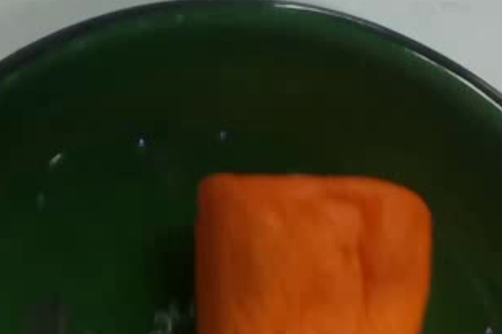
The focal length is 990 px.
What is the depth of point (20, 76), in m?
0.30
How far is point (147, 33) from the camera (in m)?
0.30
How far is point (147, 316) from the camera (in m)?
0.29
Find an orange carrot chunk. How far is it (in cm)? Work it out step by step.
Pixel: (313, 278)
Endpoints: (195, 282), (430, 282)
Size in the image = 430 − 195 = 235 px
True size ≈ 5.9 cm
Distance = focal length × true size / size in the image = 990 × 5.9 / 235 = 24.9 cm
